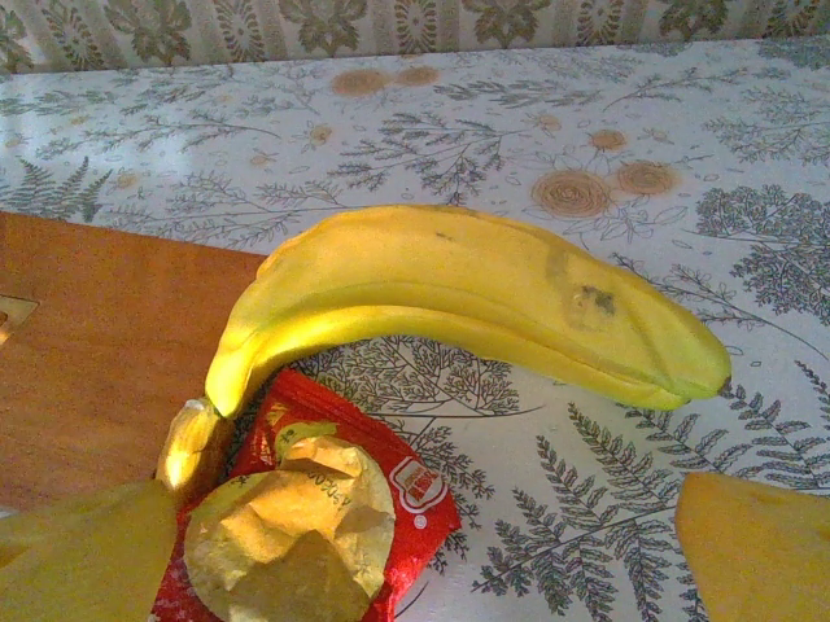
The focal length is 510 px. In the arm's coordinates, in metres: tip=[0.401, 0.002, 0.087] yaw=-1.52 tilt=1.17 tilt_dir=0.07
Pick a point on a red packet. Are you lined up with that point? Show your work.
Red packet: at (415, 486)
Going straight down, the gripper lands at: (440, 596)
Offset right in the image ≈ -0.006 m
Offset up in the image ≈ 0.024 m
Image right, in the arm's axes = (cos(yaw), sin(yaw)) = (cos(-1.52), sin(-1.52)) = (0.051, -0.999)
Image up, in the arm's axes = (-sin(yaw), cos(yaw)) = (0.999, 0.051)
Move = offset right × image right + offset up × image up = -0.006 × (0.051, -0.999) + 0.024 × (0.999, 0.051) = (0.024, 0.007) m
Goal = tip + move = (0.401, 0.002) + (0.024, 0.007) = (0.425, 0.009) m
Distance to move = √(0.024² + 0.007²) = 0.025 m
Lined up (within 0.02 m)? 0.025 ≥ 0.02, so no
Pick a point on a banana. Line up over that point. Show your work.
Banana: at (454, 292)
Going straight down, the gripper lands at: (440, 596)
Offset right in the image ≈ 0.010 m
Offset up in the image ≈ 0.075 m
Image right, in the arm's axes = (cos(yaw), sin(yaw)) = (cos(-1.52), sin(-1.52)) = (0.051, -0.999)
Image up, in the arm's axes = (-sin(yaw), cos(yaw)) = (0.999, 0.051)
Move = offset right × image right + offset up × image up = 0.010 × (0.051, -0.999) + 0.075 × (0.999, 0.051) = (0.075, -0.006) m
Goal = tip + move = (0.401, 0.002) + (0.075, -0.006) = (0.476, -0.004) m
Distance to move = √(0.075² + (-0.006)²) = 0.075 m
Lined up to begin with (within 0.02 m)? 0.075 ≥ 0.02, so no
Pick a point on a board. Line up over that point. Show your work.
Board: at (91, 363)
Going straight down, the gripper lands at: (440, 596)
Offset right in the image ≈ -0.127 m
Offset up in the image ≈ 0.078 m
Image right, in the arm's axes = (cos(yaw), sin(yaw)) = (cos(-1.52), sin(-1.52)) = (0.051, -0.999)
Image up, in the arm's axes = (-sin(yaw), cos(yaw)) = (0.999, 0.051)
Move = offset right × image right + offset up × image up = -0.127 × (0.051, -0.999) + 0.078 × (0.999, 0.051) = (0.071, 0.131) m
Goal = tip + move = (0.401, 0.002) + (0.071, 0.131) = (0.472, 0.133) m
Distance to move = √(0.071² + 0.131²) = 0.149 m
Lined up to begin with (within 0.02 m)? 0.149 ≥ 0.02, so no
